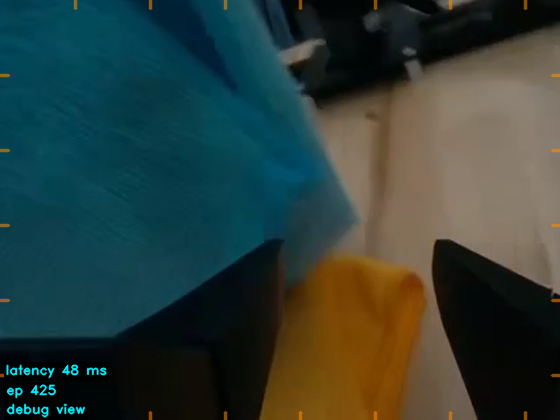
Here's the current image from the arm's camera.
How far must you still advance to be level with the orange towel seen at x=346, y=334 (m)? 0.06m
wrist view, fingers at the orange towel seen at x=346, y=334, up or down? down
